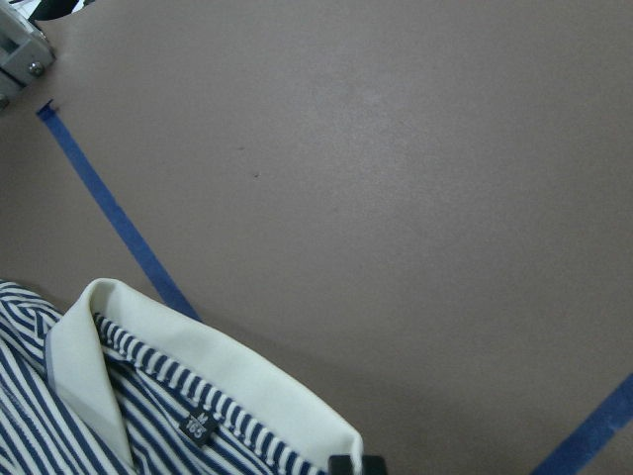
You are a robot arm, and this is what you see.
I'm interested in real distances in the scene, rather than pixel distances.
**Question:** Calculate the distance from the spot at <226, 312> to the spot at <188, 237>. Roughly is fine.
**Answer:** 0.05 metres

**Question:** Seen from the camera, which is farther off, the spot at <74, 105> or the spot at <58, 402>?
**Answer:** The spot at <74, 105>

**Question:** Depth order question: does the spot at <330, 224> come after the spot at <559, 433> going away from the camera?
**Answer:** Yes

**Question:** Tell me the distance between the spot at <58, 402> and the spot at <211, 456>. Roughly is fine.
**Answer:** 0.08 metres

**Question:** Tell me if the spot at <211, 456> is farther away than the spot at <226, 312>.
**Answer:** No

